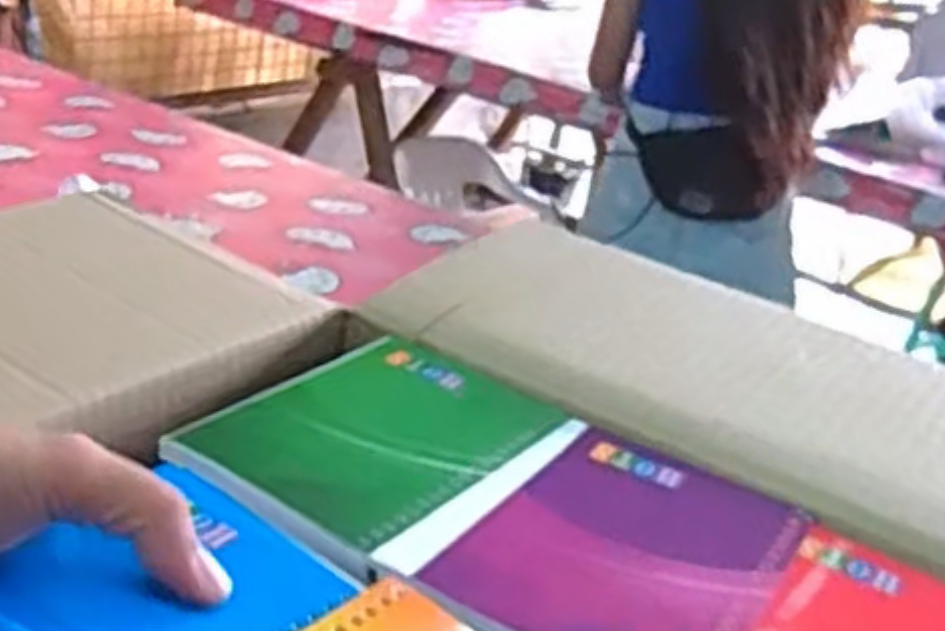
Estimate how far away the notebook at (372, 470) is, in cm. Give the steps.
Edge pixels: (161, 452), (583, 425)
True size ≈ 14.0 cm
Size in pixels = √((583 − 161)² + (452 − 425)²) = 423 px
Focal length ≈ 1250 px
Depth = focal length × true size ÷ size in pixels = 1250 × 14.0 ÷ 423 = 41.4 cm
